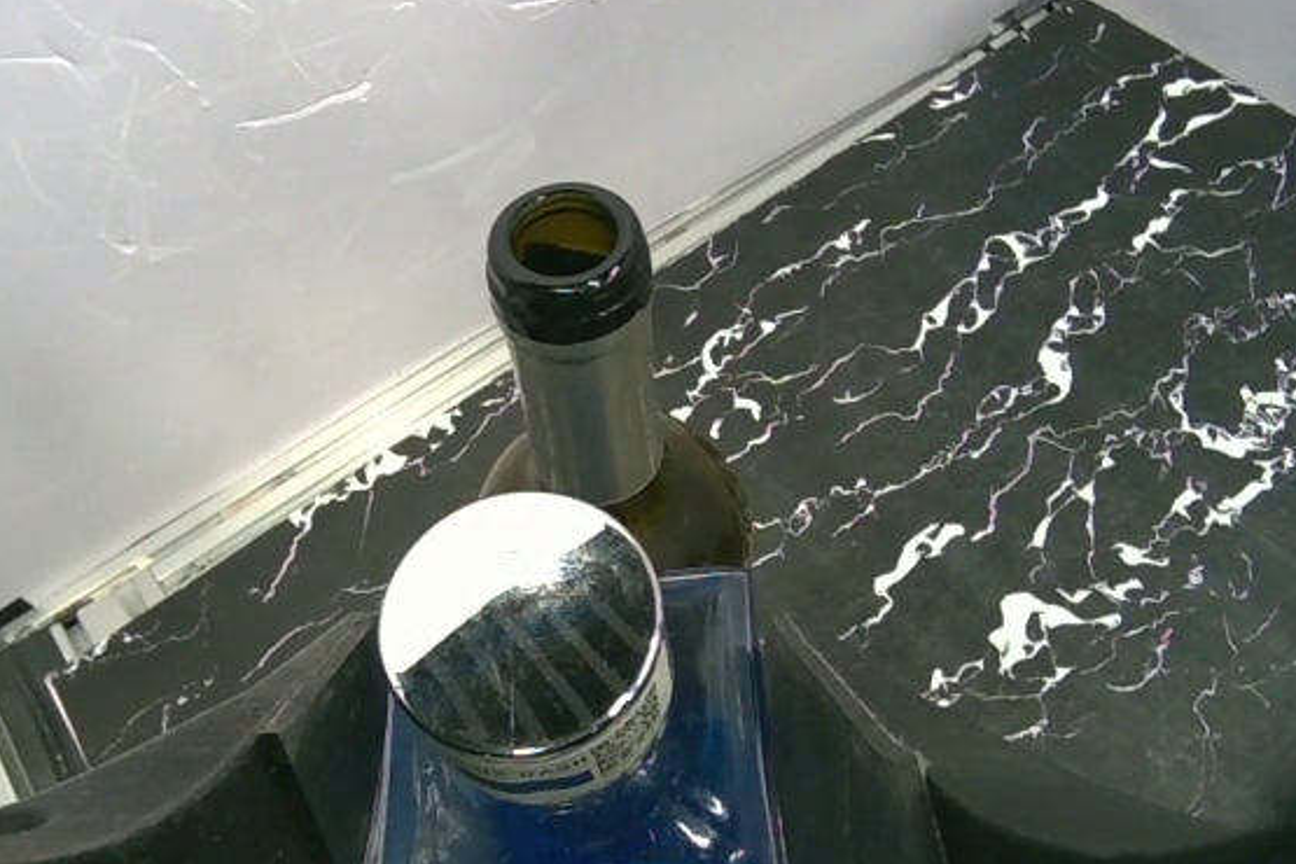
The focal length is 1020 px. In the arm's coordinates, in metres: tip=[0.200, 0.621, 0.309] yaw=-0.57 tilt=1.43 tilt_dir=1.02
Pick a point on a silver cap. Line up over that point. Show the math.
Silver cap: at (519, 622)
Going straight down, the gripper lands at: (539, 622)
Gap right in the picture ≈ 0.002 m
Gap up in the picture ≈ -0.014 m
Picture right, in the arm's axes = (cos(yaw), sin(yaw)) = (cos(-0.57), sin(-0.57)) = (0.842, -0.540)
Picture up, in the arm's axes = (-sin(yaw), cos(yaw)) = (0.540, 0.842)
Move = gap right × picture right + gap up × picture up = 0.002 × (0.842, -0.540) + (-0.014) × (0.540, 0.842) = (-0.006, -0.013) m
Target = tip + move = (0.200, 0.621) + (-0.006, -0.013) = (0.194, 0.608) m
Distance to move = √((-0.006)² + (-0.013)²) = 0.014 m
Lined up before moving (within 0.02 m)? 0.014 < 0.02, so yes
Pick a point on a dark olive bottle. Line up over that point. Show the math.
Dark olive bottle: at (608, 451)
Going straight down, the gripper lands at: (539, 622)
Gap right in the picture ≈ 0.008 m
Gap up in the picture ≈ 0.054 m
Picture right, in the arm's axes = (cos(yaw), sin(yaw)) = (cos(-0.57), sin(-0.57)) = (0.842, -0.540)
Picture up, in the arm's axes = (-sin(yaw), cos(yaw)) = (0.540, 0.842)
Move = gap right × picture right + gap up × picture up = 0.008 × (0.842, -0.540) + 0.054 × (0.540, 0.842) = (0.036, 0.041) m
Target = tip + move = (0.200, 0.621) + (0.036, 0.041) = (0.236, 0.662) m
Distance to move = √(0.036² + 0.041²) = 0.055 m
Lined up before moving (within 0.02 m)? 0.055 ≥ 0.02, so no
